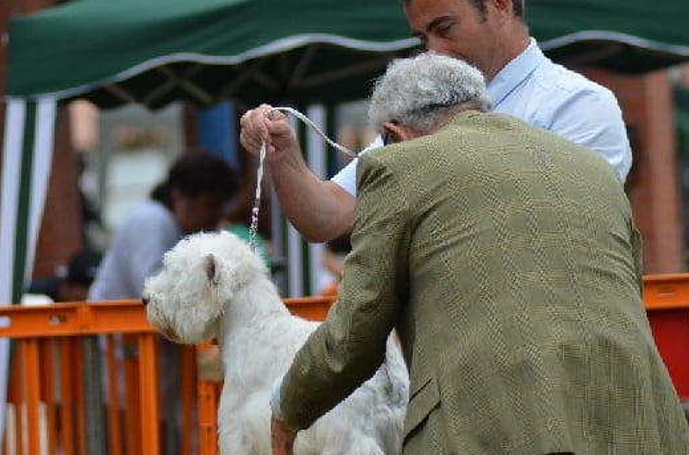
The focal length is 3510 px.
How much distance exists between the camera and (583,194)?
7488 millimetres

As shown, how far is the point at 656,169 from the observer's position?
28750 mm

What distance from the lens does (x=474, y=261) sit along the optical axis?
7282 mm

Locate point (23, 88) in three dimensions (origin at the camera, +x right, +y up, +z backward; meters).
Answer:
(-1.46, 0.63, -15.92)

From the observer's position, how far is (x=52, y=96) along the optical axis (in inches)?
625

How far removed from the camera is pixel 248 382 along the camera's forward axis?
10.3 m

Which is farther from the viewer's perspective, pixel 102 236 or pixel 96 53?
pixel 102 236

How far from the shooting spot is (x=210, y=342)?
12.3 m

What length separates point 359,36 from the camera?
1524 cm

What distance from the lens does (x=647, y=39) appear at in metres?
15.1

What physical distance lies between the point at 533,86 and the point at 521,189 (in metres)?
2.00

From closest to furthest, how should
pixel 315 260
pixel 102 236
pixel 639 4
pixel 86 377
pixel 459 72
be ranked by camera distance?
pixel 459 72
pixel 86 377
pixel 639 4
pixel 315 260
pixel 102 236

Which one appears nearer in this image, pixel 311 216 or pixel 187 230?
pixel 311 216

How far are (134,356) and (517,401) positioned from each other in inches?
236

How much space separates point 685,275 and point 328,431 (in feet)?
8.04

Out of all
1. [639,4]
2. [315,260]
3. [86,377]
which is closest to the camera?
[86,377]

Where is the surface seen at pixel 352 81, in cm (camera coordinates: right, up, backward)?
(5, 86, -2060)

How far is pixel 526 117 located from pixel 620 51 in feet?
33.4

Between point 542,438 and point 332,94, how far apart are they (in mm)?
13646

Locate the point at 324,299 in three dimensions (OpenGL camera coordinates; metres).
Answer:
(-0.07, -0.25, -12.35)

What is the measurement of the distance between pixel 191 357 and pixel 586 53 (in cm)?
726

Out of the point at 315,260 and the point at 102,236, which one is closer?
the point at 315,260

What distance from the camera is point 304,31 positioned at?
15299mm
